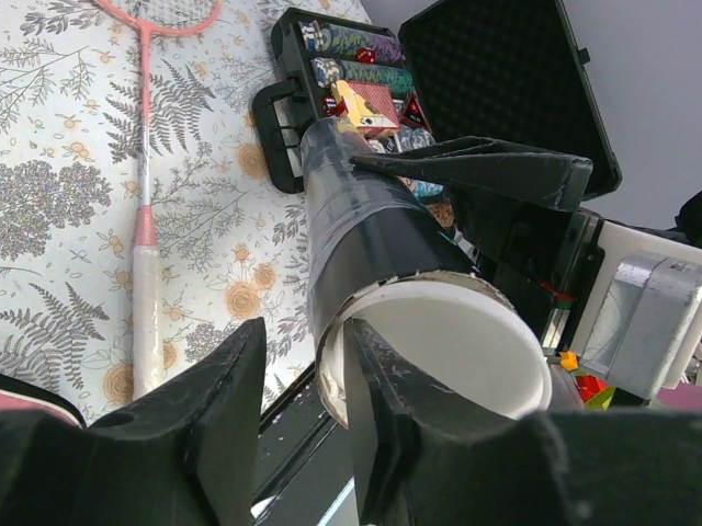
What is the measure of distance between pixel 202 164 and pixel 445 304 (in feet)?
1.415

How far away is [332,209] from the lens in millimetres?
227

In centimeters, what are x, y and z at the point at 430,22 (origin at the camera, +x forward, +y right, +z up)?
(70.1, 11.4, 35.2)

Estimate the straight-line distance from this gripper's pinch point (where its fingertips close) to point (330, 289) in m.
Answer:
0.023

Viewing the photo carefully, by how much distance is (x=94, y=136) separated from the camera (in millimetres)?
442

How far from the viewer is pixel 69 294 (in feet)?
1.297

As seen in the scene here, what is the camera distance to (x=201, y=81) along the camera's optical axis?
1.769 feet

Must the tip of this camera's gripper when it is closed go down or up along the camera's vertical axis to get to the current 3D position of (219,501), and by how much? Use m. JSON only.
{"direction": "down", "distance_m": 0.019}

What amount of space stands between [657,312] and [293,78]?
0.518m

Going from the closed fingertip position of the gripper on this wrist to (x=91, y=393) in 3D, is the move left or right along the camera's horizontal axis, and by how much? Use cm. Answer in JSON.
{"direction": "left", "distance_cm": 21.1}

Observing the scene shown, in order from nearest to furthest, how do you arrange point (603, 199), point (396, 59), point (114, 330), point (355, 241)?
point (355, 241), point (114, 330), point (396, 59), point (603, 199)

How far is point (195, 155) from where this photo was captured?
512 mm

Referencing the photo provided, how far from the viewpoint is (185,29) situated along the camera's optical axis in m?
0.538

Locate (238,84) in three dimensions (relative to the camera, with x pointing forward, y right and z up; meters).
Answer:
(0.574, -0.140, 0.220)

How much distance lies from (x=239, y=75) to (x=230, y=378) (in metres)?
0.565

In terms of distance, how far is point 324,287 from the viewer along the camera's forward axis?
174 millimetres

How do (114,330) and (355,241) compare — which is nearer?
(355,241)

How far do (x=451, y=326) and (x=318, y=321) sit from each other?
0.147ft

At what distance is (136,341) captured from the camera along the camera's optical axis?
16.15 inches

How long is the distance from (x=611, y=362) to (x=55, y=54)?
20.46 inches

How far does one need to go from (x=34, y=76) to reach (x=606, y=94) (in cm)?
69.4

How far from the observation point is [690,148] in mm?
647

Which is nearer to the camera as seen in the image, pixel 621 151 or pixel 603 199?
pixel 621 151

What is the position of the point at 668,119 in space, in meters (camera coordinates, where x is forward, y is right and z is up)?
(0.647, 0.411, 0.186)

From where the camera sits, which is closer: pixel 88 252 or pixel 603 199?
pixel 88 252

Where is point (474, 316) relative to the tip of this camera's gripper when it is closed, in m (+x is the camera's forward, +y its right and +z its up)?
(0.002, 0.053, 0.004)

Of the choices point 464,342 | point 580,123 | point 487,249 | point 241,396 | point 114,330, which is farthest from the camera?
point 580,123
